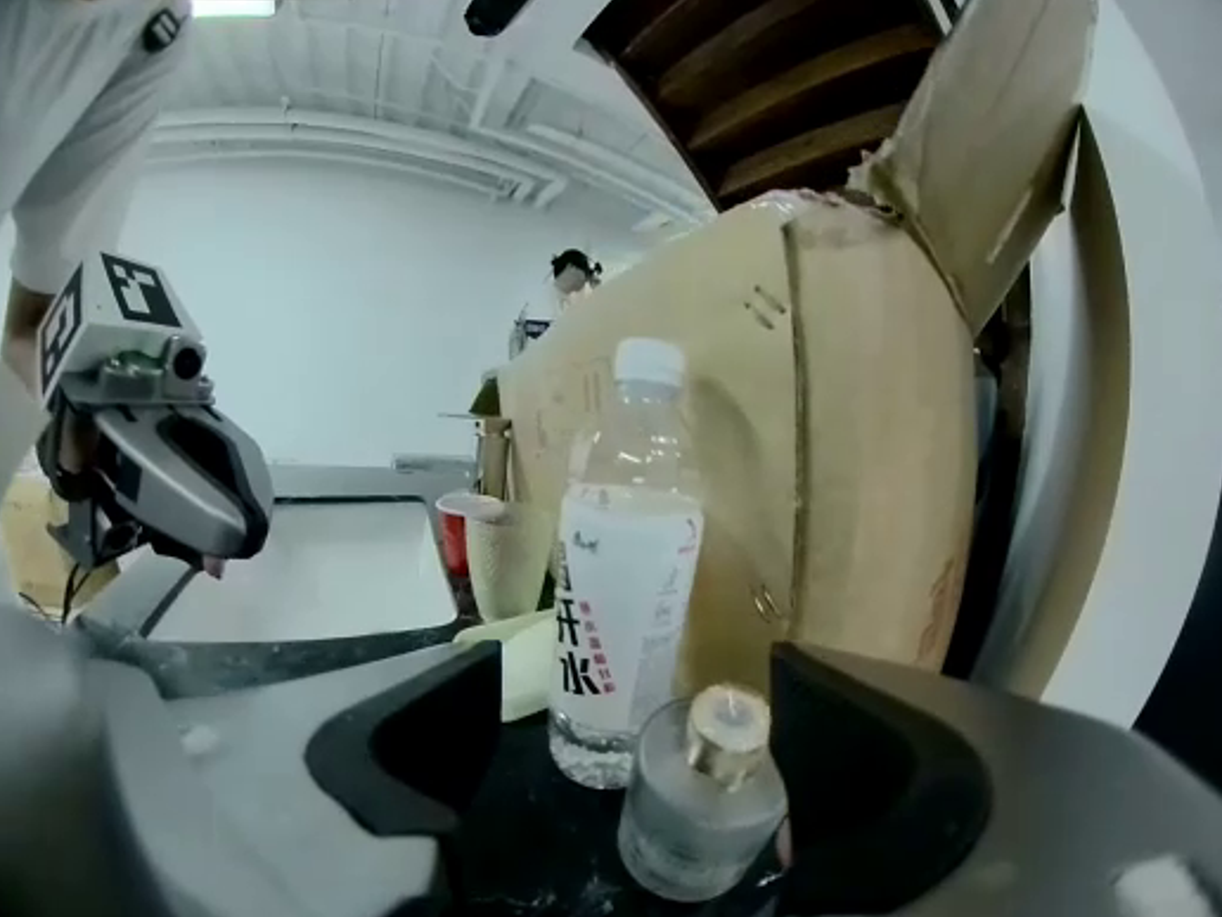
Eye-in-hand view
Jaw opening for the small bottle at (628,522), in mm? A rough figure will do. Return JSON.

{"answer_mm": 56}

what is distance of the small bottle at (628,522) to the camera
(in mm) A rough figure will do. Return JSON.

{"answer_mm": 129}

